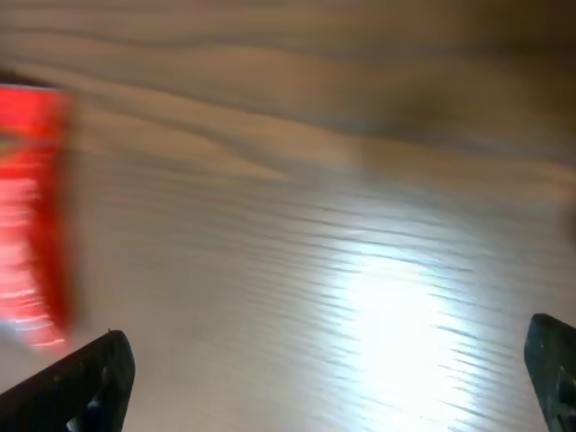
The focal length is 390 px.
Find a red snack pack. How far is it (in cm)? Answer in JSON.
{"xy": [4, 180], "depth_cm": 20.8}
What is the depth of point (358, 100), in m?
0.138
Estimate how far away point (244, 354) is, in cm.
19.2
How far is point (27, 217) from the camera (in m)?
0.215
